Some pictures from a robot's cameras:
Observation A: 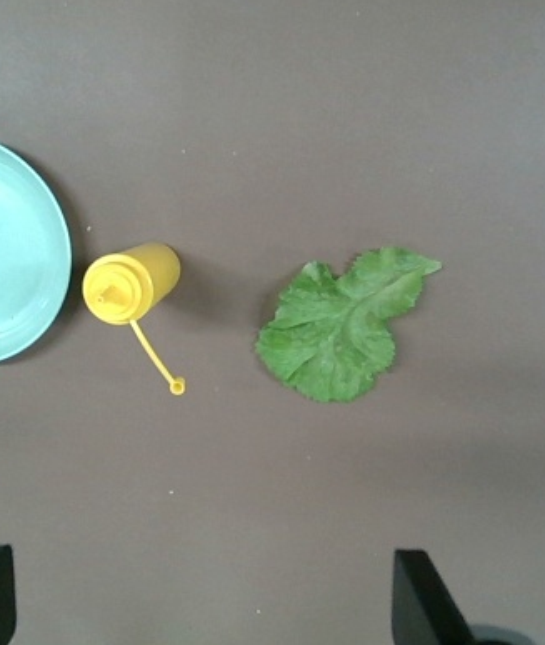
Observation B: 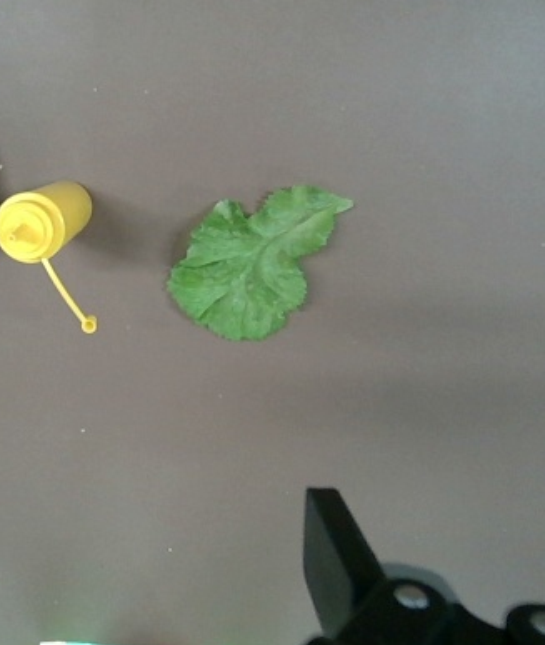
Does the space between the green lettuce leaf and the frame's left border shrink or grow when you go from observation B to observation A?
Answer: Grow
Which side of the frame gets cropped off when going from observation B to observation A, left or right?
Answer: Right
